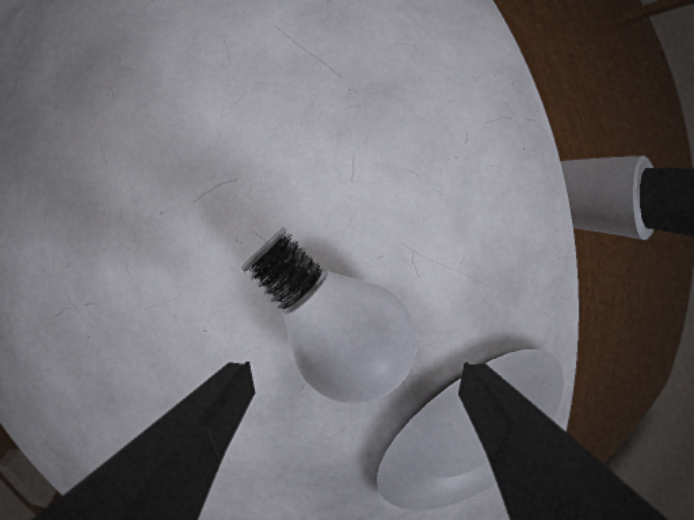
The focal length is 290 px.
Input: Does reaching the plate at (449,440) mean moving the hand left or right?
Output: right
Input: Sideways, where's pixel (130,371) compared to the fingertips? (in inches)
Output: 5.7 in to the left
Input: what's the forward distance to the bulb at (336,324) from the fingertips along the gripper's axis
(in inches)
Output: about 0.9 in
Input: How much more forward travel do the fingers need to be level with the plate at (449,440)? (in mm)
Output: about 85 mm
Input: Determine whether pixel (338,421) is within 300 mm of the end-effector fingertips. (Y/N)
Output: Y
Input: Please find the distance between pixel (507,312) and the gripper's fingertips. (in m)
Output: about 0.145 m
